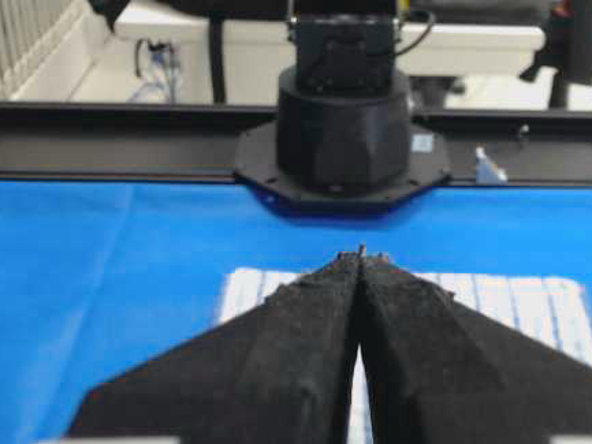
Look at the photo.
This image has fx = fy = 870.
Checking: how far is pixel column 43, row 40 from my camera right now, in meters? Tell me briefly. The camera sees pixel column 43, row 40 at a depth of 1.990 meters.
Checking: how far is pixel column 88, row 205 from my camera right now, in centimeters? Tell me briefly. The range from the camera to pixel column 88, row 205 is 77.6 centimeters.
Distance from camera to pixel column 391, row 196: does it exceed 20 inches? Yes
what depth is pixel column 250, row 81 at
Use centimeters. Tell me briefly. The camera is separated from pixel column 250, row 81 by 154.6 centimeters.
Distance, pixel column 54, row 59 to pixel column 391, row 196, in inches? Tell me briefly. Straight-line distance, pixel column 54, row 59 to pixel column 391, row 196: 59.6 inches.
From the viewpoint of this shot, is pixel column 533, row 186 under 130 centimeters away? Yes
